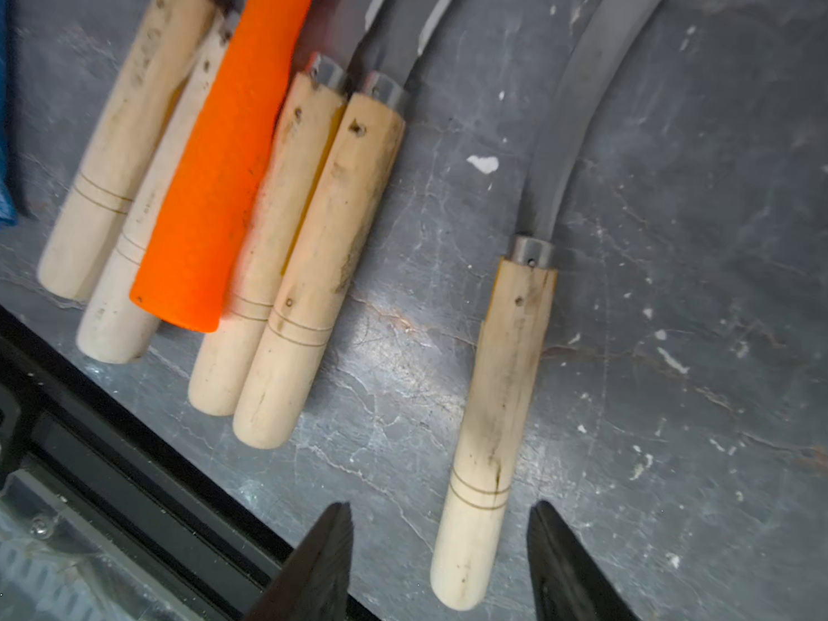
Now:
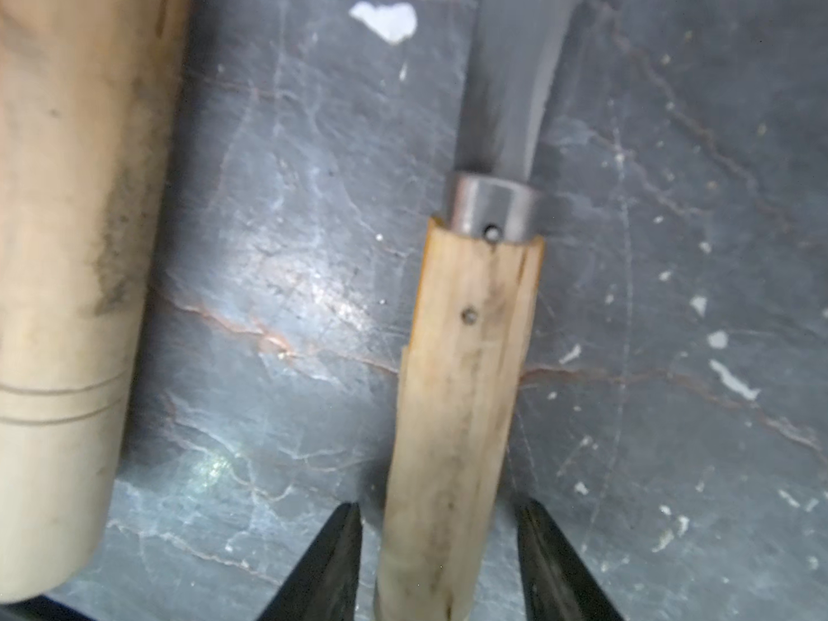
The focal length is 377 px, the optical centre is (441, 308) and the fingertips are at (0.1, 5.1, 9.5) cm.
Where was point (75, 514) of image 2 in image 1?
[297, 402]
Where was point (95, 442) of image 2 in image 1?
[314, 363]
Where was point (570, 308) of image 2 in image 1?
[574, 311]
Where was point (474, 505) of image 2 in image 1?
[516, 409]
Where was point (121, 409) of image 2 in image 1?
[323, 350]
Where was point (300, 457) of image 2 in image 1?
[407, 396]
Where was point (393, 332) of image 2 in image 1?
[472, 320]
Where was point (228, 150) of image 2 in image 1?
[397, 219]
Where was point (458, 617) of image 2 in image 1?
[502, 485]
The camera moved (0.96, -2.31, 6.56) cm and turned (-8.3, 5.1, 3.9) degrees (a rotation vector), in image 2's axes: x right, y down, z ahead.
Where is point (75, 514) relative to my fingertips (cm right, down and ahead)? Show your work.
In image 1: (297, 402)
Lens distortion: small
With the camera's turn undone = (297, 402) rotated by (8.3, -5.1, -3.9) degrees = (267, 359)
Parallax in x = 267 - 75 = 192 px
Pixels from centre = 267 - 441 = -174 px
Depth = (focal length * move right - pixels from centre * move ahead) / parallax = (377 * 0.96 - (-174) * 6.56) / 192 = (361.92 - (-1141.44)) / 192 = 1503.36 / 192 = 7.8 cm
Right of the camera ≈ -7.6 cm
Down from the camera ≈ 4.0 cm
Offset = (right, down, depth) - fingertips = (-7.6, 4.0, 7.8) - (0.1, 5.1, 9.5) = (-7.7, -1.1, -1.7) cm
Between the fingers? no
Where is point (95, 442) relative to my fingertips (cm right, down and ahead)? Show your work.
In image 1: (314, 363)
Lens distortion: small
With the camera's turn undone = (314, 363) rotated by (8.3, -5.1, -3.9) degrees = (280, 319)
Parallax in x = 280 - 95 = 185 px
Pixels from centre = 280 - 441 = -161 px
Depth = (focal length * move right - pixels from centre * move ahead) / parallax = (377 * 0.96 - (-161) * 6.56) / 185 = (361.92 - (-1056.16)) / 185 = 1418.08 / 185 = 7.7 cm
Right of the camera = (x - centre x) * depth / focal length = (95 - 441) * 7.7 / 377 = -7.1 cm
Down from the camera = (y - centre y) * depth / focal length = (442 - 308) * 7.7 / 377 = 2.7 cm
Offset = (right, down, depth) - fingertips = (-7.1, 2.7, 7.7) - (0.1, 5.1, 9.5) = (-7.2, -2.4, -1.8) cm
Between the fingers? no
